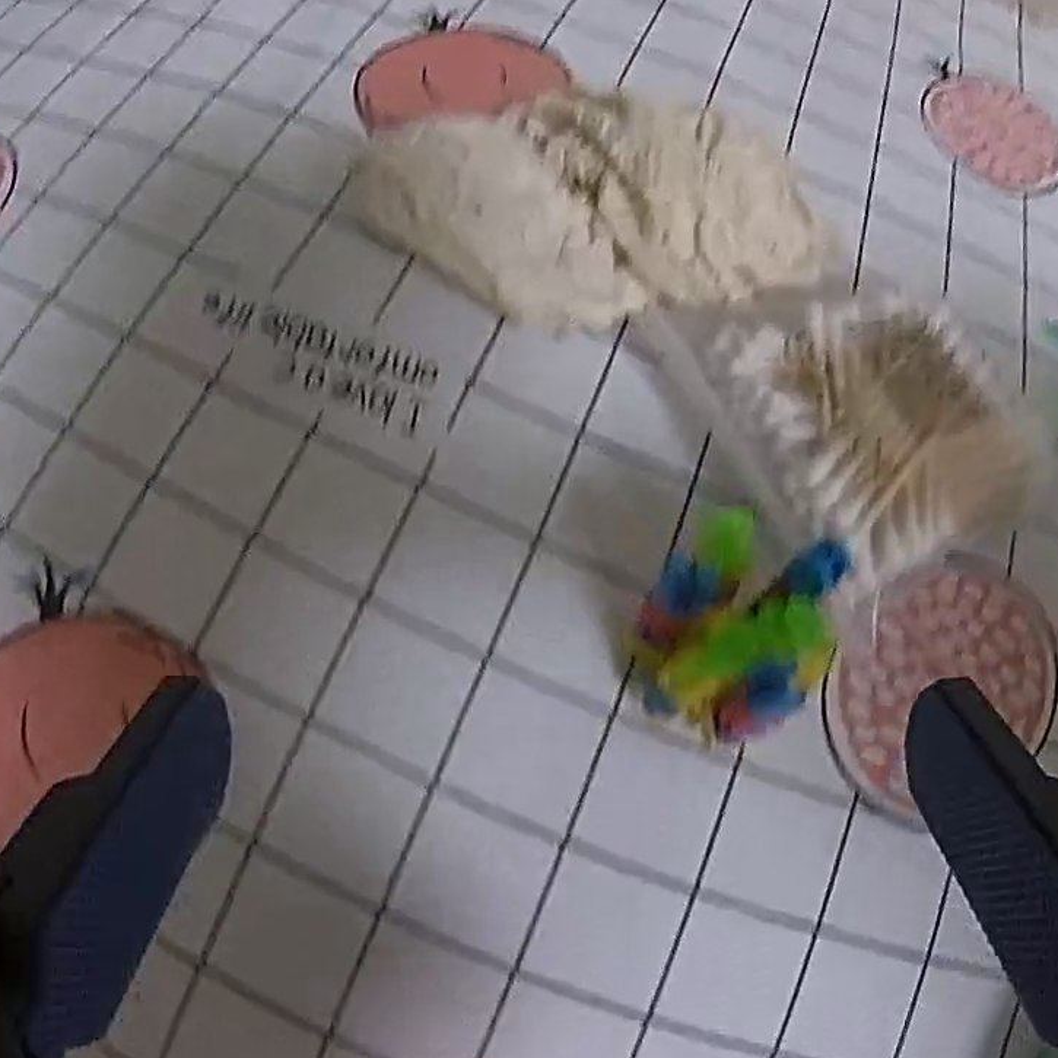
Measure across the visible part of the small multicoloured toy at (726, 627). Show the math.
True size ≈ 3.7 cm
Opposite edges: (644, 603), (830, 659)
Size in the image = √((830 − 644)² + (659 − 603)²) = 194 px
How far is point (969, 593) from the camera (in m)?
0.204
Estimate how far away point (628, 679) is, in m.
0.185
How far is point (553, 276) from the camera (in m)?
0.189
